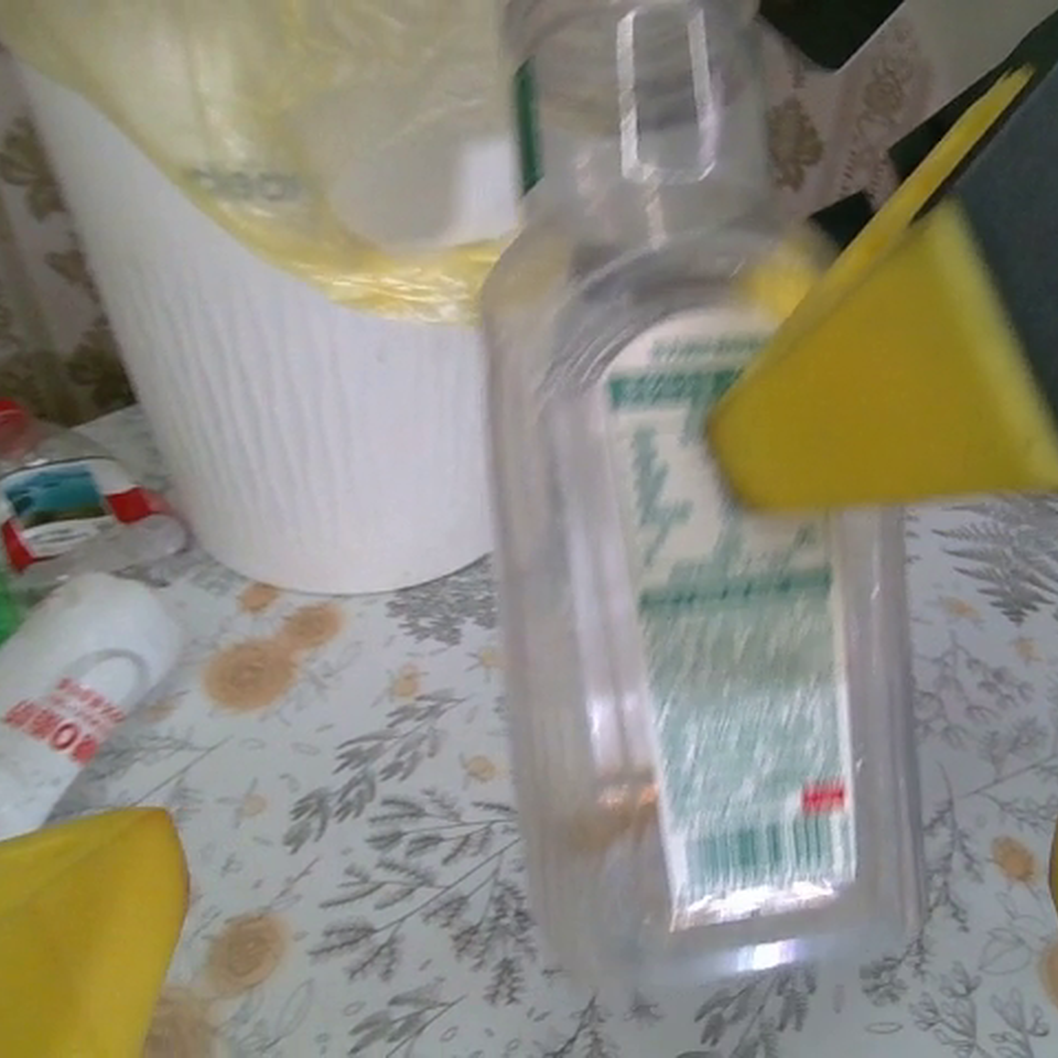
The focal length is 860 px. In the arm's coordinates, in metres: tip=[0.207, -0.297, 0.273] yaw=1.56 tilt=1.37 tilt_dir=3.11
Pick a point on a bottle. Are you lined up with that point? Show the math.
Bottle: pixel (708, 682)
Where the gripper would land if lowered straight down: (592, 977)
Offset right in the picture ≈ 0.014 m
Offset up in the picture ≈ 0.024 m
Picture right, in the arm's axes = (cos(yaw), sin(yaw)) = (cos(1.56), sin(1.56)) = (0.011, 1.000)
Picture up, in the arm's axes = (-sin(yaw), cos(yaw)) = (-1.000, 0.011)
Move = offset right * picture right + offset up * picture up = 0.014 * (0.011, 1.000) + 0.024 * (-1.000, 0.011) = (-0.024, 0.014) m
Target = tip + move = (0.207, -0.297) + (-0.024, 0.014) = (0.183, -0.283) m
Distance to move = sqrt((-0.024)^2 + 0.014^2) = 0.028 m
Lined up (within 0.02 m)? 0.028 >= 0.02, so no
